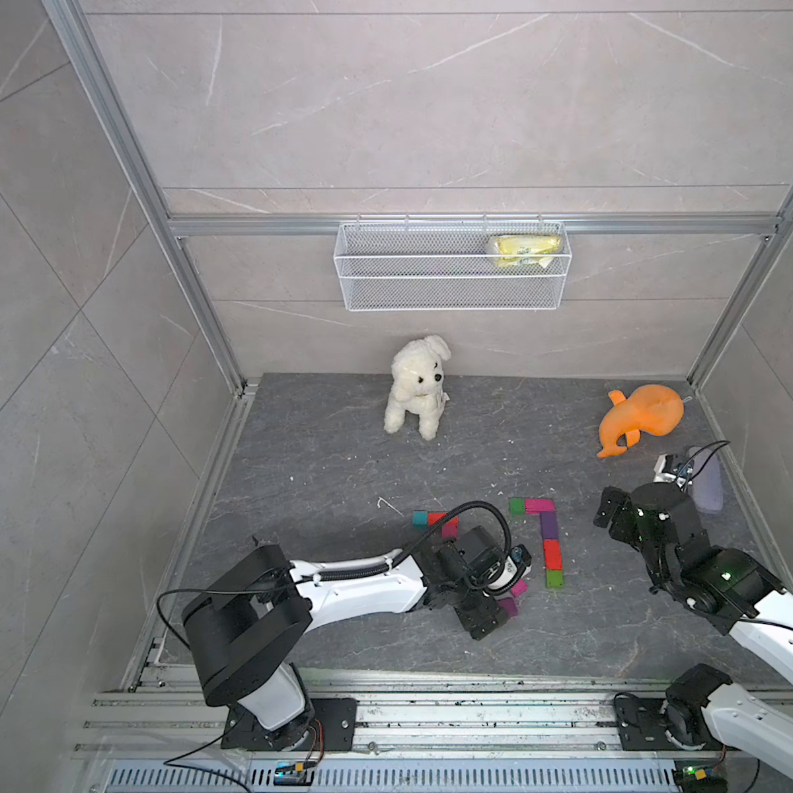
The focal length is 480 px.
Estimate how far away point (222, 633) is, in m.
0.455
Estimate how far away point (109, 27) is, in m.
0.717
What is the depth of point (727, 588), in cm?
51.6
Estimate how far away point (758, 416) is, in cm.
106.4
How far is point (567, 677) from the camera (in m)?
0.804
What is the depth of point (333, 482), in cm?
104.8
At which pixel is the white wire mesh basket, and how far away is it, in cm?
(380, 255), 93.8 cm
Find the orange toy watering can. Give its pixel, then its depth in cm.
(653, 410), 108.2 cm
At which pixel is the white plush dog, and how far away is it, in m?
(417, 378), 0.987 m
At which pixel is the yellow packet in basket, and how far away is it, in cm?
(513, 250), 86.8 cm
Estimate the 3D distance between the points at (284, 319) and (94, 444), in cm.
49.0
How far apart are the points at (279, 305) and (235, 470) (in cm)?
38.5
